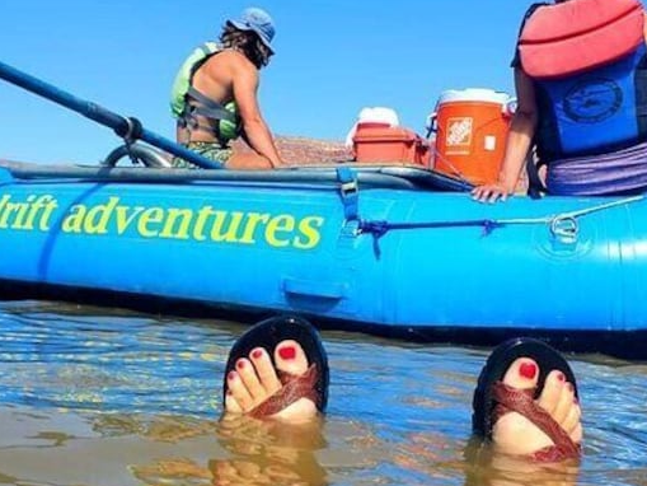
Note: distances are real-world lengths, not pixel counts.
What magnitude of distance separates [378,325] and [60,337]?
1.28 meters

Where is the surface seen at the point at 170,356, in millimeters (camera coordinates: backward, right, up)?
(-2760, -462, -344)

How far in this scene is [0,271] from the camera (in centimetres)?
482

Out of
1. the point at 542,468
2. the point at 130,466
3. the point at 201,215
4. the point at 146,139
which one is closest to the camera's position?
the point at 130,466

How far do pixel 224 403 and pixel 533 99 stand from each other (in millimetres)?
2512

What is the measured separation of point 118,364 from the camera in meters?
2.49

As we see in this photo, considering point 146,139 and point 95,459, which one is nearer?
point 95,459

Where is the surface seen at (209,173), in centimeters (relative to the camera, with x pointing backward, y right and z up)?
(-453, -56, 34)

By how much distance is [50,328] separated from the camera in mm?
3396

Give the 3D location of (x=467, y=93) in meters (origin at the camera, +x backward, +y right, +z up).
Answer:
(-5.63, 0.87, 0.91)

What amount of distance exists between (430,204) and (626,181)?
813 mm

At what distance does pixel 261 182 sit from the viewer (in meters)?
4.40

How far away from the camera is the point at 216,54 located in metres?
5.16

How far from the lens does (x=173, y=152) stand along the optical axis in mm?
5161

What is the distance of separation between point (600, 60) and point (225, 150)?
7.95 feet

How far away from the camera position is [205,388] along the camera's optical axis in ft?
7.11

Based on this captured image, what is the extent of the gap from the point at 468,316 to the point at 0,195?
2885 millimetres

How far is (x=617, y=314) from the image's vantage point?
11.2ft

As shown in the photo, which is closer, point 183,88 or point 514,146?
point 514,146

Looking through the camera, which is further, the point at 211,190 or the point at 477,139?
the point at 477,139

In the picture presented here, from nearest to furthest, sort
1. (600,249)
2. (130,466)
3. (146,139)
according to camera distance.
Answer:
1. (130,466)
2. (600,249)
3. (146,139)

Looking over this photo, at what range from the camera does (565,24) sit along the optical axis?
3698 mm

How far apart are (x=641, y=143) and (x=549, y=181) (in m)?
0.44
